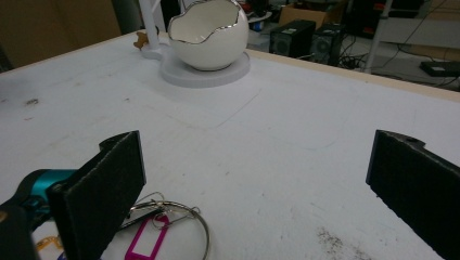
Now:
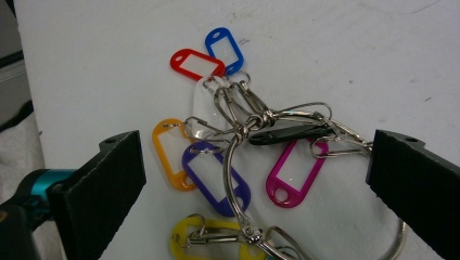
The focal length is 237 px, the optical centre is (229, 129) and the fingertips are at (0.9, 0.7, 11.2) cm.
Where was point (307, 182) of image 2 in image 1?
[155, 248]
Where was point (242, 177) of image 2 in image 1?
out of view
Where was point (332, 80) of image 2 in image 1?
[171, 176]
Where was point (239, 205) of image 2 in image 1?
out of view
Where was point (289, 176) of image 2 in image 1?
[141, 248]
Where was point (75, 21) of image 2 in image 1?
out of view
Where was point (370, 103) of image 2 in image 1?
[195, 184]
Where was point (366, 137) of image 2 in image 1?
[193, 206]
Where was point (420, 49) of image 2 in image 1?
[222, 145]
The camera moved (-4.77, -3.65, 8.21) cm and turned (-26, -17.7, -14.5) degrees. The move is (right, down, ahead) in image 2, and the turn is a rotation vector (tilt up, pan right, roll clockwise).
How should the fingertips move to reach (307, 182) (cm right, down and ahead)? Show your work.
Match in image 1: (155, 248)
Lens distortion: small
Without the rotation = (155, 248) rotated by (26, 17.7, 14.5) degrees = (223, 119)
Shift in x = 223 - 307 = -84 px
Pixels from centre = 223 - 229 = -6 px
Depth = (focal length * move right - pixels from centre * move ahead) / shift = (237 * (-4.77) - (-6) * 8.21) / (-84) = (-1130.49 - (-49.26)) / (-84) = -1081.23 / (-84) = 12.9 cm
Right of the camera = (x - centre x) * depth / focal length = (307 - 229) * 12.9 / 237 = 4.2 cm
Down from the camera = (y - centre y) * depth / focal length = (182 - 129) * 12.9 / 237 = 2.9 cm
Offset = (right, down, depth) - fingertips = (4.2, 2.9, 12.9) - (0.9, 0.7, 11.2) = (3.3, 2.2, 1.7) cm
Would closing now pinch that exact spot? no
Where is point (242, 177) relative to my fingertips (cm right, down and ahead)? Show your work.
Match in image 1: out of view, so can't triangulate
Depth ≈ 13.4 cm
Right of the camera = (x - centre x) * depth / focal length = (242 - 229) * 13.4 / 237 = 0.7 cm
Down from the camera = (y - centre y) * depth / focal length = (177 - 129) * 13.4 / 237 = 2.7 cm
Offset = (right, down, depth) - fingertips = (0.7, 2.7, 13.4) - (0.9, 0.7, 11.2) = (-0.2, 2.0, 2.2) cm
Would closing now pinch that exact spot? no
